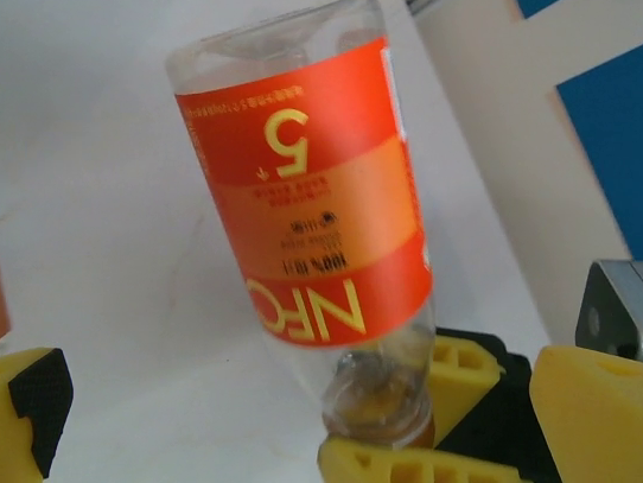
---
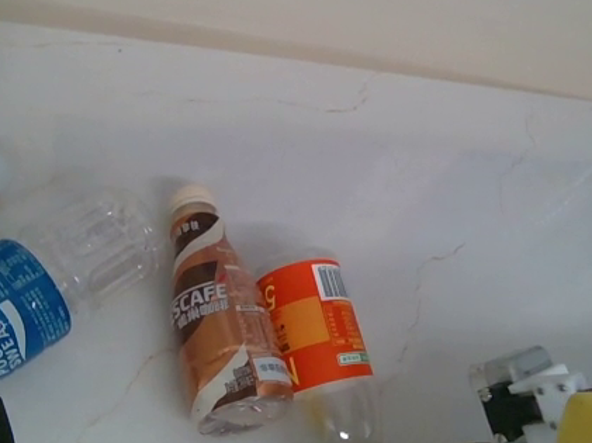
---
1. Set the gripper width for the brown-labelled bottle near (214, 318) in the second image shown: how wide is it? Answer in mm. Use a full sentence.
The physical width of the brown-labelled bottle near (214, 318) in the second image shown comes out to 53 millimetres.
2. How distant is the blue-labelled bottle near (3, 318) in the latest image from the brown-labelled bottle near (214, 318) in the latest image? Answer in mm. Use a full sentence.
distance from the brown-labelled bottle near (214, 318) in the latest image to the blue-labelled bottle near (3, 318) in the latest image is roughly 108 millimetres
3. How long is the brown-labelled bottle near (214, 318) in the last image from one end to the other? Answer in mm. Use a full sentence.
The longest visible dimension of the brown-labelled bottle near (214, 318) in the last image is 167 millimetres.
